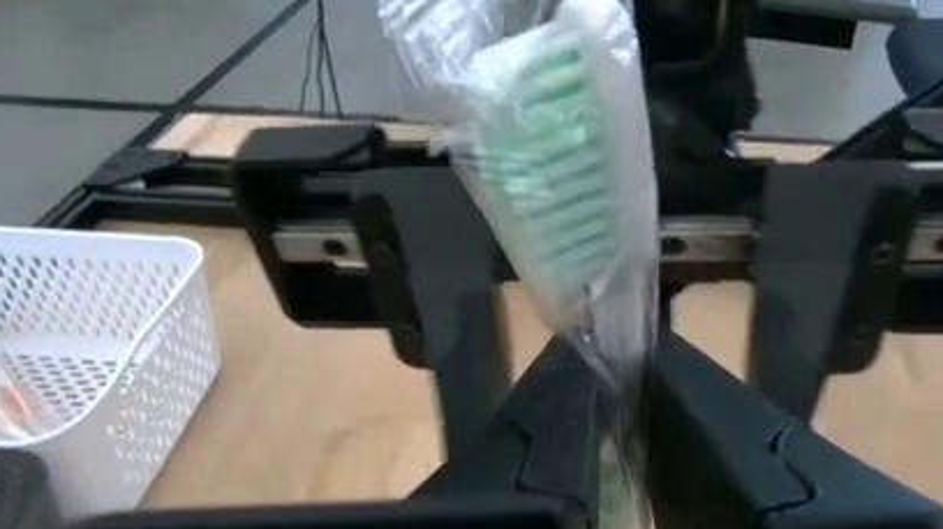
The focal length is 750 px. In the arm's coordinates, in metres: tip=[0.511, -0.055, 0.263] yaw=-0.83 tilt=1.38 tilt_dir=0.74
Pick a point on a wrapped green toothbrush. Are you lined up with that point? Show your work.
Wrapped green toothbrush: pixel (565, 144)
Spot straight below the gripper: (616, 350)
Gap right in the image ≈ -0.008 m
Gap up in the image ≈ -0.002 m
Image right, in the arm's axes = (cos(yaw), sin(yaw)) = (cos(-0.83), sin(-0.83)) = (0.675, -0.738)
Image up, in the arm's axes = (-sin(yaw), cos(yaw)) = (0.738, 0.675)
Move = gap right * image right + gap up * image up = -0.008 * (0.675, -0.738) + (-0.002) * (0.738, 0.675) = (-0.007, 0.005) m
Target = tip + move = (0.511, -0.055) + (-0.007, 0.005) = (0.504, -0.050) m
Distance to move = sqrt((-0.007)^2 + 0.005^2) = 0.009 m
Lined up (within 0.02 m)? 0.009 < 0.02, so yes
